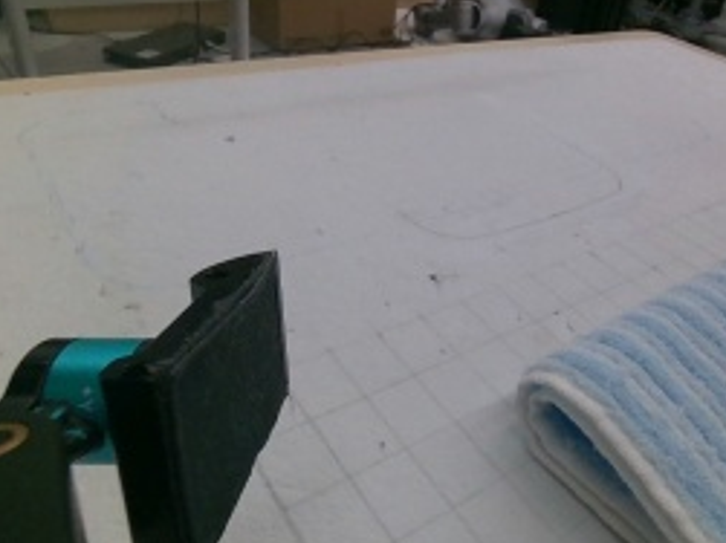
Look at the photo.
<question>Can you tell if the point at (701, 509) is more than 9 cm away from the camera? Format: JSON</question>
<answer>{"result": true}</answer>
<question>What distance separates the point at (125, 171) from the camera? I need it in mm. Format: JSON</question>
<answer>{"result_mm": 312}</answer>
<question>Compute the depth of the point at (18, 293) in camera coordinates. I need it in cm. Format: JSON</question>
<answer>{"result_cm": 23.7}</answer>
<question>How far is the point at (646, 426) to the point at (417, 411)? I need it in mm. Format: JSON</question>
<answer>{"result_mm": 70}</answer>
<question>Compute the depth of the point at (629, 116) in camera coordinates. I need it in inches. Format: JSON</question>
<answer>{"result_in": 17.1}</answer>
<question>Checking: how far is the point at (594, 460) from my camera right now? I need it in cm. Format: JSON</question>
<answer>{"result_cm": 17.6}</answer>
